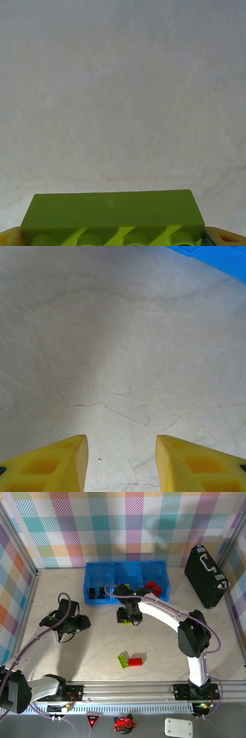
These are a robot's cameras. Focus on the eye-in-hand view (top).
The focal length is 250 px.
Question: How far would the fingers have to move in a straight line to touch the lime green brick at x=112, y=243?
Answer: Something like 0.7 cm.

